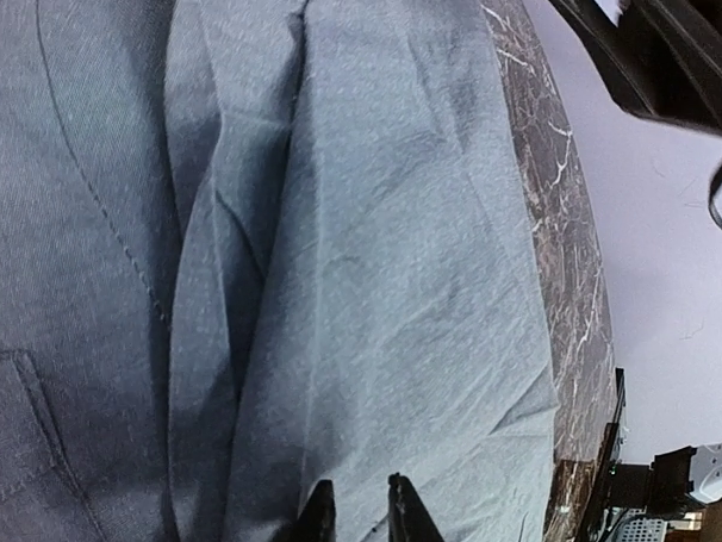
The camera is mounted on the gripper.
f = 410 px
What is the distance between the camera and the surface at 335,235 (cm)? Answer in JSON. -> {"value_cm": 10.7}
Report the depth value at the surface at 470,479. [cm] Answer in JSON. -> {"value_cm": 15.8}
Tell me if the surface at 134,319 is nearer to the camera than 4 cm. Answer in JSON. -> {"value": false}
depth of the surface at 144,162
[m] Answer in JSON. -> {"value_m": 0.079}
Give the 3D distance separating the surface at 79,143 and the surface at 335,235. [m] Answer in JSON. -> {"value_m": 0.067}
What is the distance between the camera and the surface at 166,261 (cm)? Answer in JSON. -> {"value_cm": 8.1}
